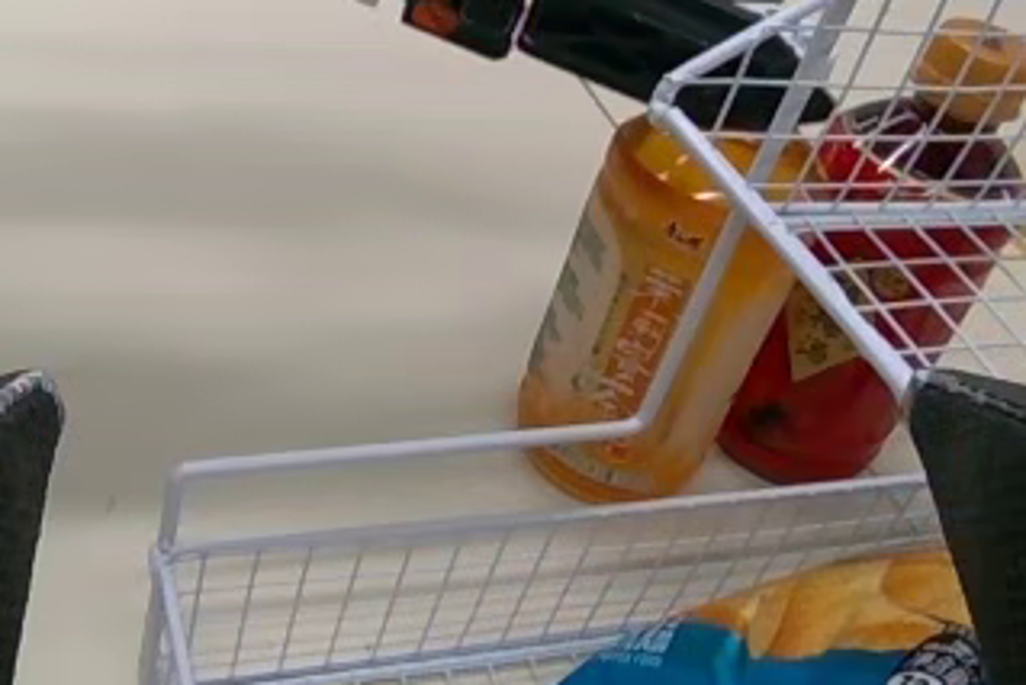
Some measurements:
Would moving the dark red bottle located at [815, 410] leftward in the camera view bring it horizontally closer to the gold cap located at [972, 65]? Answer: no
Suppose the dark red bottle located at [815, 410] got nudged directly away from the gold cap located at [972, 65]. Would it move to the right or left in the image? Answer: left
